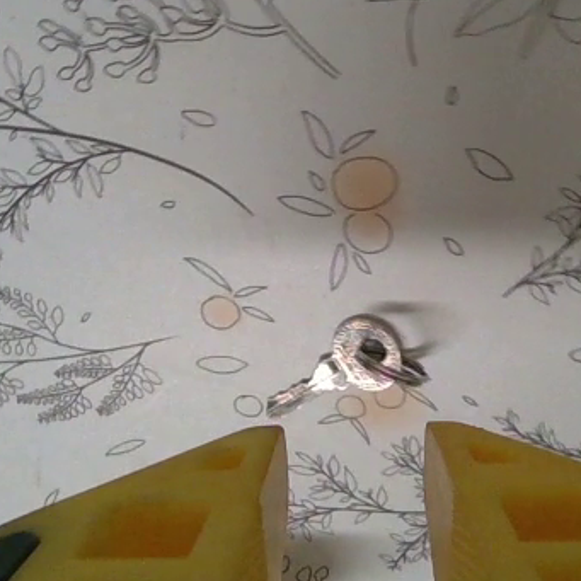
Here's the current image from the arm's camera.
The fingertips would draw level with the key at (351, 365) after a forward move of 4.4 centimetres.
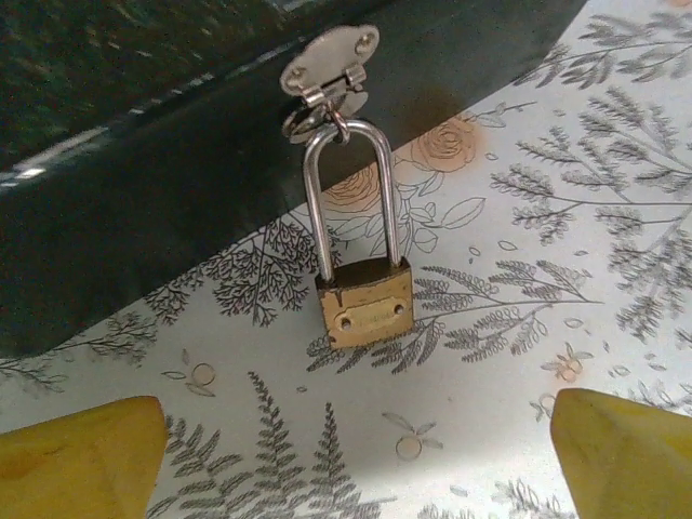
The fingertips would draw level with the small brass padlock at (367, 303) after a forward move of 4.2 centimetres.
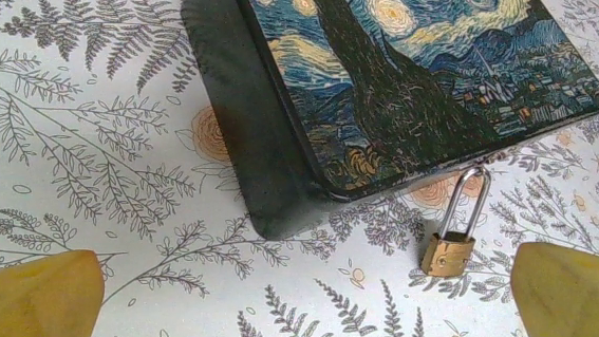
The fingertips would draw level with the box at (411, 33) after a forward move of 15.7 centimetres.
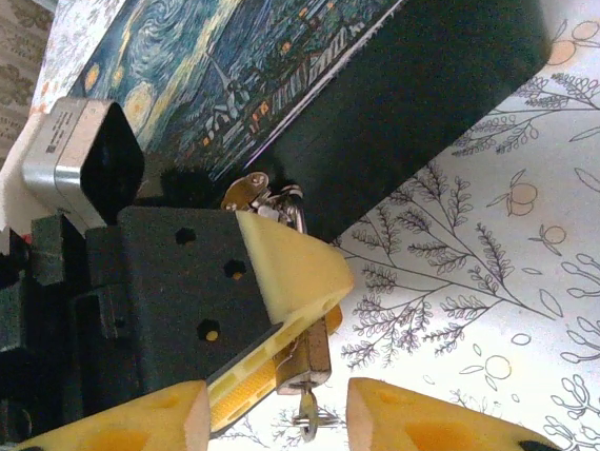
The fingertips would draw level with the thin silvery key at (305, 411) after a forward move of 2.3 centimetres.
